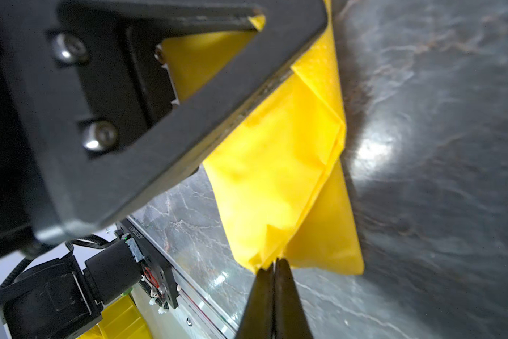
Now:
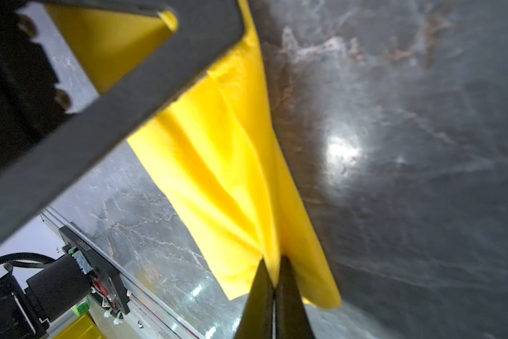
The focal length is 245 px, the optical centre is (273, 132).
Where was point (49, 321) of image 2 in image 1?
[103, 304]
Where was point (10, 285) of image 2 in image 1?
[71, 264]
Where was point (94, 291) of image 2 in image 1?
[143, 279]
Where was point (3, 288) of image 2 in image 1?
[65, 266]
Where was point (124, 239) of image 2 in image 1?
[184, 236]
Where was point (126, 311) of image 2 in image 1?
[174, 304]
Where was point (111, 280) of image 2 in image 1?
[163, 273]
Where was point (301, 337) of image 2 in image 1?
on the gripper
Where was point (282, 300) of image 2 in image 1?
on the gripper
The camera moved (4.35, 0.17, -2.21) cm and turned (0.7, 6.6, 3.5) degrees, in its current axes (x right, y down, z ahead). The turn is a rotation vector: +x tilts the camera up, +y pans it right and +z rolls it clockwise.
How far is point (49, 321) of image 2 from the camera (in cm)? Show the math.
Match in image 1: (103, 304)
Lens distortion: small, but non-square pixels can throw off triangulation
Estimated depth ≈ 29.1 cm
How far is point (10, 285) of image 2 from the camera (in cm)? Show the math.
Match in image 1: (71, 264)
Lens distortion: small, but non-square pixels can throw off triangulation
Estimated depth ≈ 28.7 cm
